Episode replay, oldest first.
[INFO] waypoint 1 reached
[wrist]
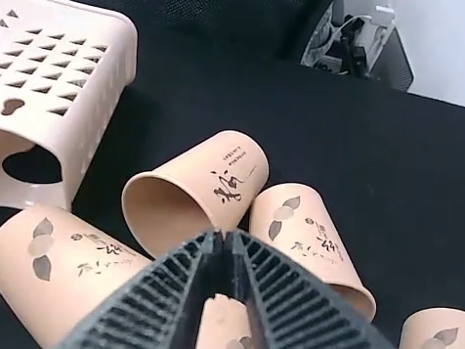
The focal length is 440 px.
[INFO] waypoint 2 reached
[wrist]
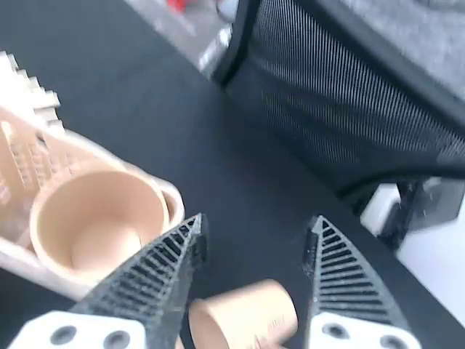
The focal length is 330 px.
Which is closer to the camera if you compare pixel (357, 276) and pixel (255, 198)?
Pixel (357, 276).

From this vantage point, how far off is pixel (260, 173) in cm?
Around 43.6 cm.

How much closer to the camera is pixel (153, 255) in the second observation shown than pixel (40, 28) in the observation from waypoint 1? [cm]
21.5 cm.

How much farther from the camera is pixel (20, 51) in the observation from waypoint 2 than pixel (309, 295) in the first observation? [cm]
30.5 cm.

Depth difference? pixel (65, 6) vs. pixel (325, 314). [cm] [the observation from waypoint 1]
Around 24.8 cm.

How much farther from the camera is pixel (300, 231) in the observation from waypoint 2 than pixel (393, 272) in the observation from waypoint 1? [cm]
11.6 cm.

